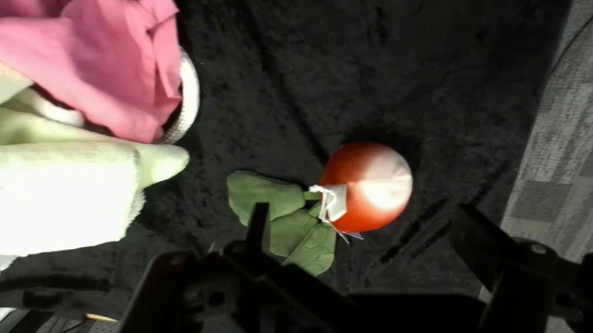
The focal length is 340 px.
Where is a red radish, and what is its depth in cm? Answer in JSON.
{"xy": [367, 167], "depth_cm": 25.9}
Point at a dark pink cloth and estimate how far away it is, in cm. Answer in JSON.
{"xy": [93, 47], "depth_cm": 24.8}
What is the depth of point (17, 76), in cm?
23.5
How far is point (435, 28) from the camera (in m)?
0.252
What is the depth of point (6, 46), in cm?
22.0
